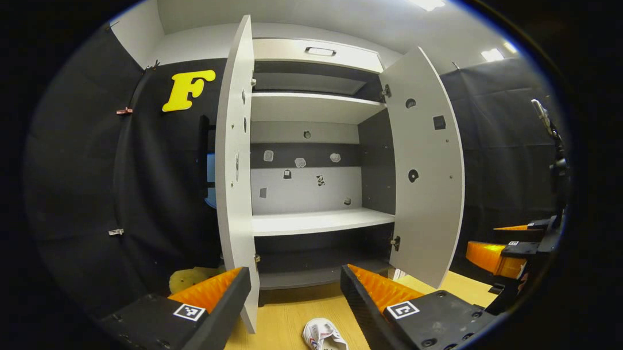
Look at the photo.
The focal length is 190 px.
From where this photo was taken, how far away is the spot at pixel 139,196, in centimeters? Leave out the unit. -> 62.0
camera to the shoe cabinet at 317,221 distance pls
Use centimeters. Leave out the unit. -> 57.4
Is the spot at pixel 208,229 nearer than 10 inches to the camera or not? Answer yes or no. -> no
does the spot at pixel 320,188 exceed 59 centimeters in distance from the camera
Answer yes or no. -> yes
